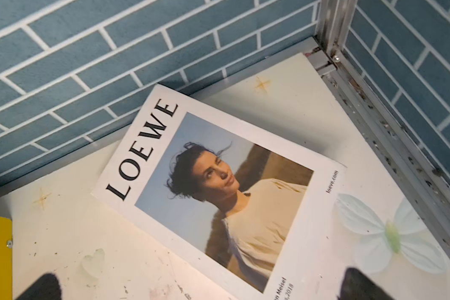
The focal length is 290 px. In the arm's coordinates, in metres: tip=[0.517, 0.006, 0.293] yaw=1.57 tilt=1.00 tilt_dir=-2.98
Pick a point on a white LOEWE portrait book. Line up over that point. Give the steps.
White LOEWE portrait book: pixel (226, 190)
Where the gripper would land: (251, 291)
Offset right in the picture ≈ -0.018 m
Offset up in the picture ≈ 0.100 m
Picture right, in the arm's axes = (cos(yaw), sin(yaw)) = (cos(1.57), sin(1.57)) = (0.001, 1.000)
Picture up, in the arm's axes = (-sin(yaw), cos(yaw)) = (-1.000, 0.001)
Move = offset right * picture right + offset up * picture up = -0.018 * (0.001, 1.000) + 0.100 * (-1.000, 0.001) = (-0.100, -0.018) m
Goal = tip + move = (0.517, 0.006) + (-0.100, -0.018) = (0.417, -0.012) m
Length of the move = sqrt((-0.100)^2 + (-0.018)^2) = 0.102 m
Lined up before moving (within 0.02 m)? 0.102 >= 0.02, so no
